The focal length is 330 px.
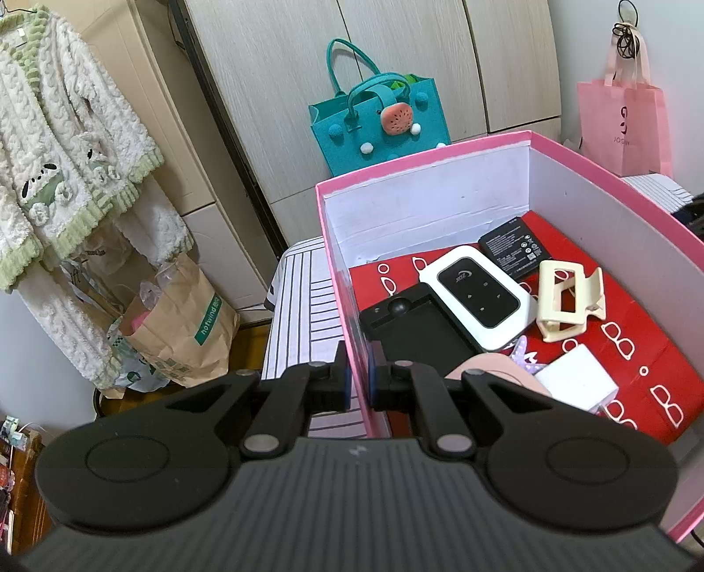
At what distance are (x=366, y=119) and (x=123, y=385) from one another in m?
1.087

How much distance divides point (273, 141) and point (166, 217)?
0.417 metres

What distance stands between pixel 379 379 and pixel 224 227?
3.417ft

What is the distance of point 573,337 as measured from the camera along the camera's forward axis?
19.1 cm

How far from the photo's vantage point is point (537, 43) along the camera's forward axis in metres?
0.736

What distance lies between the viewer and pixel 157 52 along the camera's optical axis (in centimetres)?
67.0

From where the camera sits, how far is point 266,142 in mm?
797

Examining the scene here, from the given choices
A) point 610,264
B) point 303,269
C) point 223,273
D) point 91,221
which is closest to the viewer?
point 610,264

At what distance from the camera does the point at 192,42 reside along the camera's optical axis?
62.5cm

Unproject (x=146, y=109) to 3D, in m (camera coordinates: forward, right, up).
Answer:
(0.731, -0.610, 0.475)

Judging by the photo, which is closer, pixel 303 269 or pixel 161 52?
pixel 303 269

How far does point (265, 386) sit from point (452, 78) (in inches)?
37.72

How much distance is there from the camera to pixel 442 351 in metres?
0.215

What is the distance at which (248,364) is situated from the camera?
1.126 m

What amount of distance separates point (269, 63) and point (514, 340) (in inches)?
31.52

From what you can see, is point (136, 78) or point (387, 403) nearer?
point (387, 403)

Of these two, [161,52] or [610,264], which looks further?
[161,52]

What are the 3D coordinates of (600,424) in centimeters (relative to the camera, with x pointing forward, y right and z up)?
(5.3, 5.6, -3.5)

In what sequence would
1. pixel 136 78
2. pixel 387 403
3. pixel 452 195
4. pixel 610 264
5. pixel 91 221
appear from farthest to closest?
1. pixel 136 78
2. pixel 91 221
3. pixel 452 195
4. pixel 610 264
5. pixel 387 403

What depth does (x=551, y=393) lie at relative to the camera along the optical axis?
0.153 m

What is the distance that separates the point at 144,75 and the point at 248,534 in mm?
1049

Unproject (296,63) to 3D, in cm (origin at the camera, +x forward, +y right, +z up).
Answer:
(69.1, -14.5, 52.0)

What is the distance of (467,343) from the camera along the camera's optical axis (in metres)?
0.214
